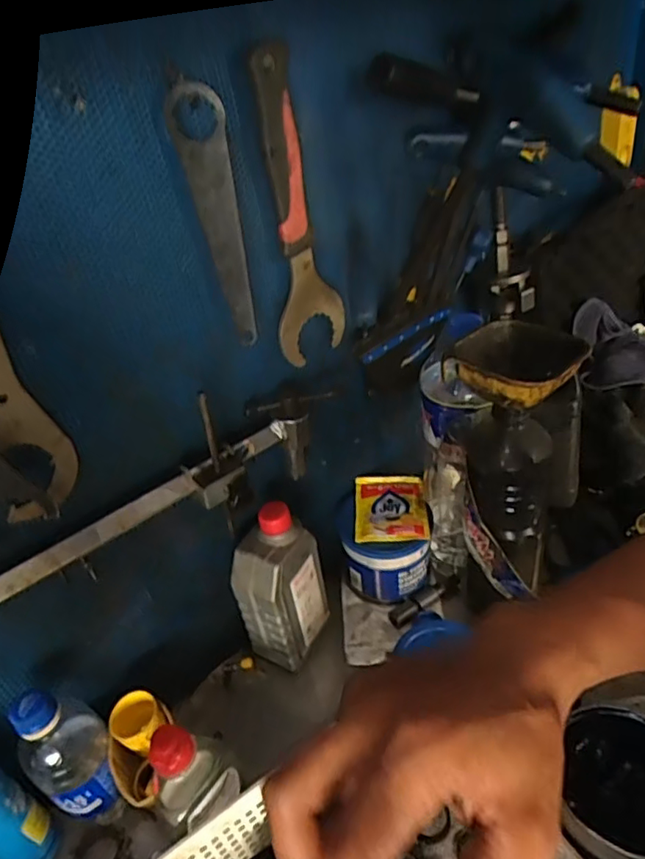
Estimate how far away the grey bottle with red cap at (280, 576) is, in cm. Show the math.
Opposite edges: (263, 505), (295, 672)
True span ≈ 17.0 cm
Apparent span = √((295 − 263)² + (672 − 505)²) = 170 px
Focal length ≈ 580 px
Depth = focal length × true span / apparent span = 580 × 17.0 / 170 = 58.0 cm
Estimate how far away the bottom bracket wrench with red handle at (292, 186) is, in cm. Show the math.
Opposite edges: (268, 41), (304, 366)
True span ≈ 27.2 cm
Apparent span = √((304 − 268)² + (366 − 41)²) = 327 px
Depth = focal length × true span / apparent span = 580 × 27.2 / 327 = 48.2 cm
